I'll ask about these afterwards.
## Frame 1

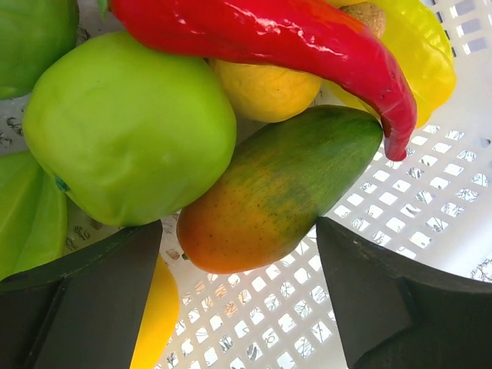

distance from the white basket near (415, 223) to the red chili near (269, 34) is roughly 4.1 in
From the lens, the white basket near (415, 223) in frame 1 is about 5.3 in away.
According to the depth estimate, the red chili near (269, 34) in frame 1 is 3.4 in from the camera.
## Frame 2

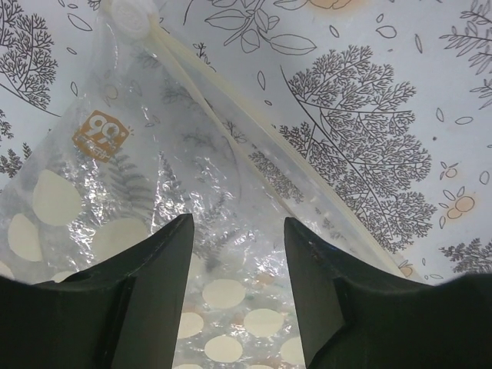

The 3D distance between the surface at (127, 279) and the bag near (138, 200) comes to 4.9 in.
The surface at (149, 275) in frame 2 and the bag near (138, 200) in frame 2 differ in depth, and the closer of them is the surface at (149, 275) in frame 2.
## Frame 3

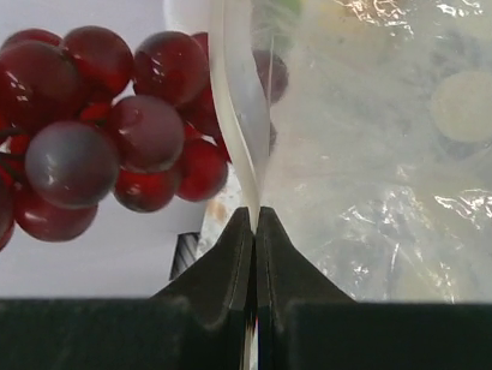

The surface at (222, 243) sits 4.4 in from the camera.
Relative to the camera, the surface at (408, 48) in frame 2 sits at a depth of 5.1 in.
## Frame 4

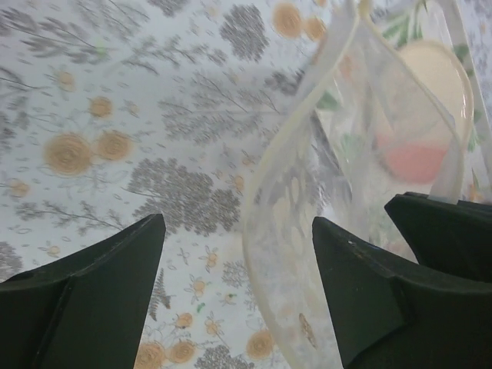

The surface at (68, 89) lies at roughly 11.0 in from the camera.
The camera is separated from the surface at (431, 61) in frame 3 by 11.5 in.
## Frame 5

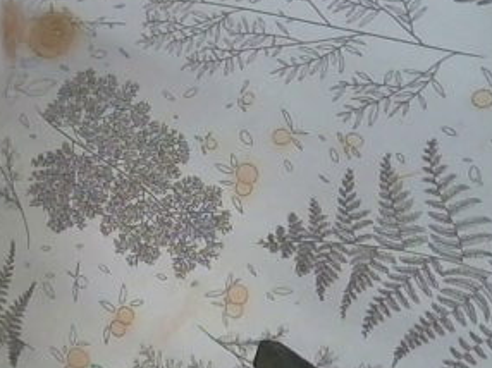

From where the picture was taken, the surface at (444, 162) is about 12.7 in away.
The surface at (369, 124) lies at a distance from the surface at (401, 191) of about 1.4 in.
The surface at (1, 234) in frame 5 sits 14.6 in from the camera.
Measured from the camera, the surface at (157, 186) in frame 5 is 13.9 in away.
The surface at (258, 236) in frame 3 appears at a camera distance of 4.6 in.
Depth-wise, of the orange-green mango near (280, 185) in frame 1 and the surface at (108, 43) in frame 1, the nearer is the surface at (108, 43) in frame 1.
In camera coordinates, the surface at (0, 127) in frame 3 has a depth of 5.7 in.
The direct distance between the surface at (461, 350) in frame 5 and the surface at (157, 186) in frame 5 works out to 6.4 in.
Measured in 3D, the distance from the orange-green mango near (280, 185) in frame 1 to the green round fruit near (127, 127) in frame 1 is 2.5 in.
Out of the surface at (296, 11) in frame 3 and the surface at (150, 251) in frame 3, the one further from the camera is the surface at (150, 251) in frame 3.
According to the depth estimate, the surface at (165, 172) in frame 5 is 13.9 in from the camera.
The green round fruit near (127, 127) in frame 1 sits 3.8 in from the camera.
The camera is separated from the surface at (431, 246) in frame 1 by 5.0 in.
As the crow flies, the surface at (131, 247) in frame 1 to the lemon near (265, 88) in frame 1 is 3.0 in.
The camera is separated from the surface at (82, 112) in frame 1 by 3.7 in.
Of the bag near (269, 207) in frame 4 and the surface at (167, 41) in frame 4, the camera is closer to the surface at (167, 41) in frame 4.
